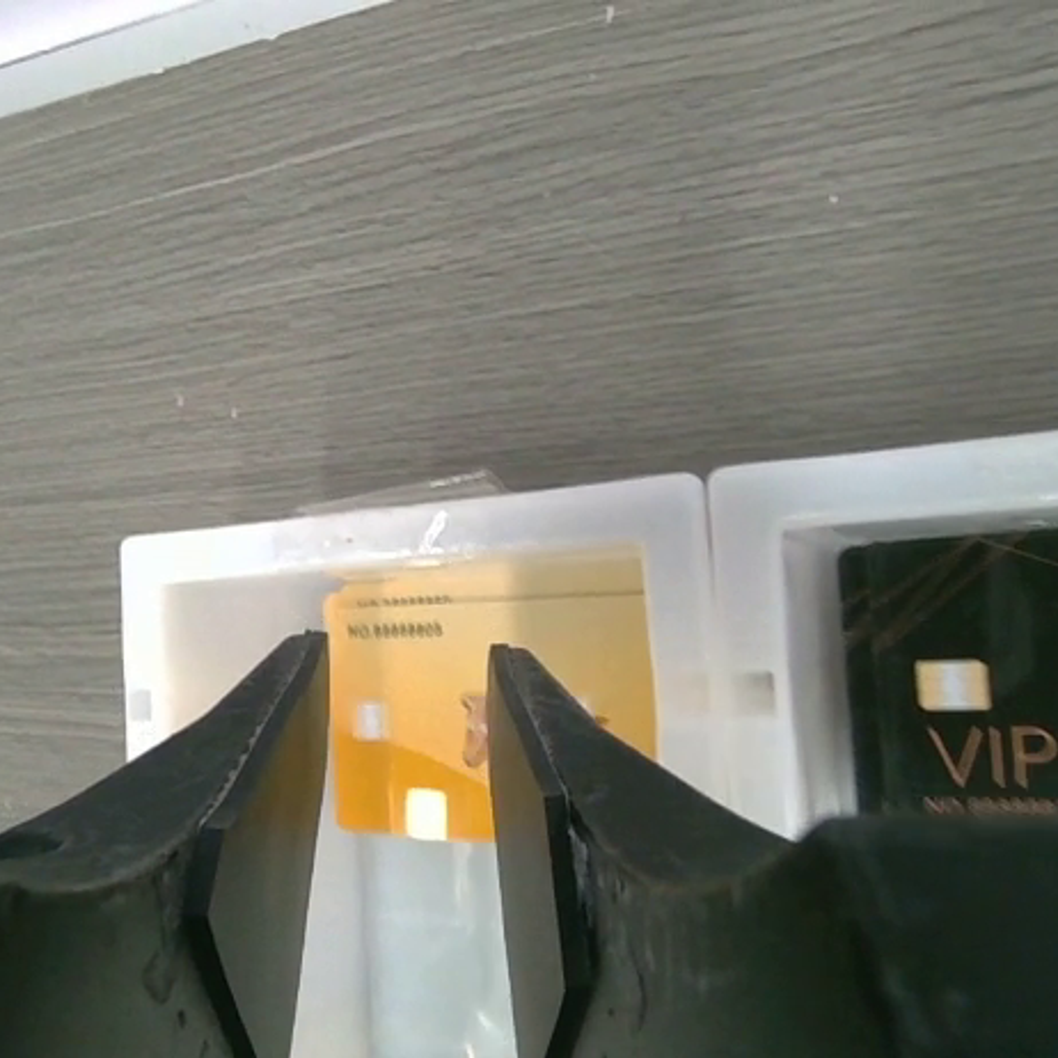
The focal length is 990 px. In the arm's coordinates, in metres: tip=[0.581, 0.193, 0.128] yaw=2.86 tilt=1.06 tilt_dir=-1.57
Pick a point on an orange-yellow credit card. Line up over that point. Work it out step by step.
Orange-yellow credit card: pixel (415, 619)
Spot straight below the gripper: (599, 665)
Error right in the image ≈ -0.022 m
Error up in the image ≈ 0.009 m
Image right, in the arm's axes = (cos(yaw), sin(yaw)) = (cos(2.86), sin(2.86)) = (-0.961, 0.278)
Image up, in the arm's axes = (-sin(yaw), cos(yaw)) = (-0.278, -0.961)
Move = error right × image right + error up × image up = -0.022 × (-0.961, 0.278) + 0.009 × (-0.278, -0.961) = (0.019, -0.015) m
New position = tip + move = (0.581, 0.193) + (0.019, -0.015) = (0.600, 0.178) m
Length of the move = √(0.019² + (-0.015)²) = 0.024 m
Lined up already (within 0.02 m)? 0.024 ≥ 0.02, so no
